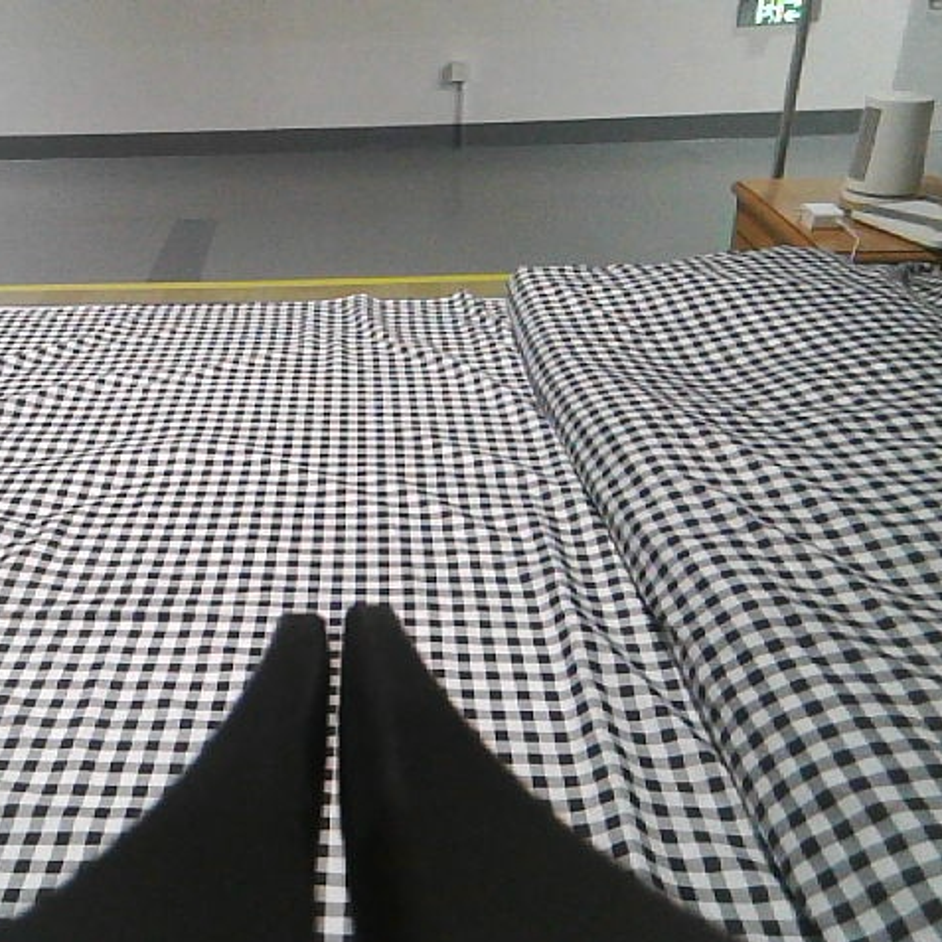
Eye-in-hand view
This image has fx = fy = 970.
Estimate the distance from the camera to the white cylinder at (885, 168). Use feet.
5.9
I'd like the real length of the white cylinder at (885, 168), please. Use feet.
0.6
